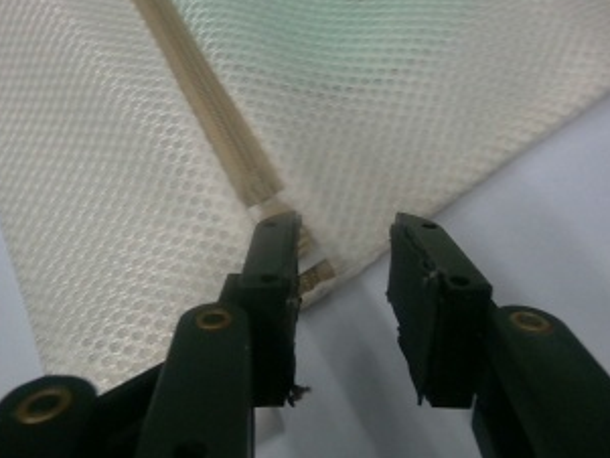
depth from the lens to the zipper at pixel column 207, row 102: 6.2 in
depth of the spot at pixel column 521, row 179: 6.2 in
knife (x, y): Not in view
